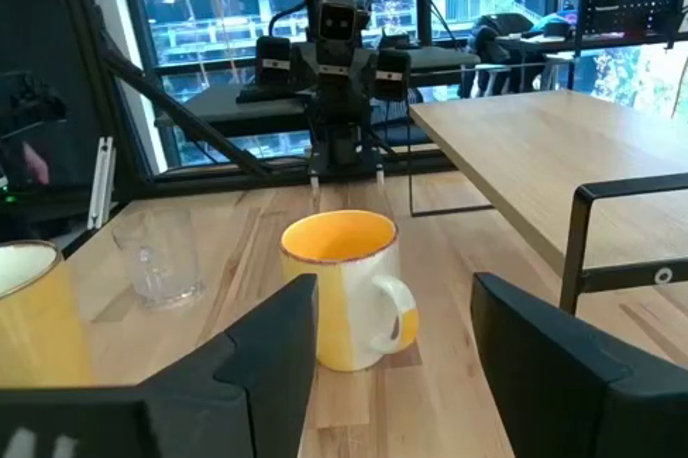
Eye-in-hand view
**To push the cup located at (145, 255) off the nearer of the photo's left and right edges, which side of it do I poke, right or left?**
right

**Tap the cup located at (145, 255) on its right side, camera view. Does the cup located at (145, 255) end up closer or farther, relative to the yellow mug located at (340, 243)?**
farther

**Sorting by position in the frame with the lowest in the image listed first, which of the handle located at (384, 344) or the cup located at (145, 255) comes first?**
the handle

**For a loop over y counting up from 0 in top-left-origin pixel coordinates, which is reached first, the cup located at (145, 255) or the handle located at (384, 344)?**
the cup

